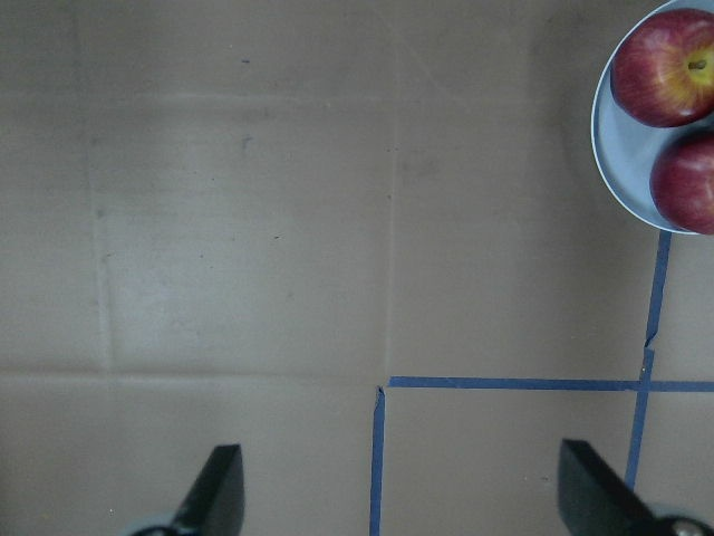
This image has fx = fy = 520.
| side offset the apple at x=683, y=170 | right 22.5 centimetres |
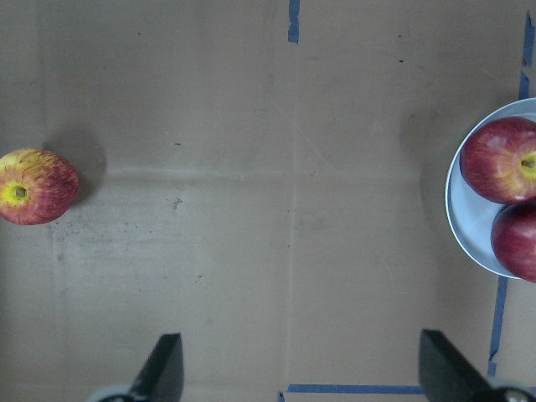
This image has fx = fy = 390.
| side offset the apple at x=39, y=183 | left 21.4 centimetres |
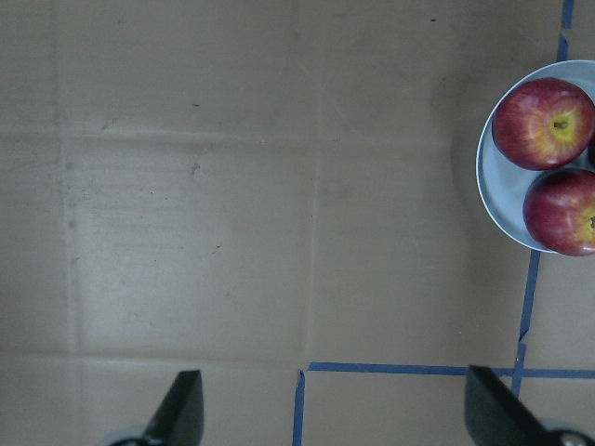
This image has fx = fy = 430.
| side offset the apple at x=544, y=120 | right 18.9 centimetres |
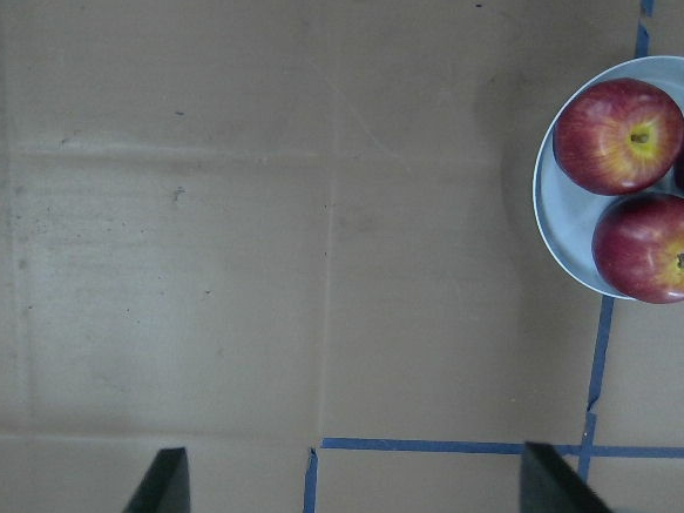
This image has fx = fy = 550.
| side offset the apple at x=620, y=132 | right 19.0 centimetres |
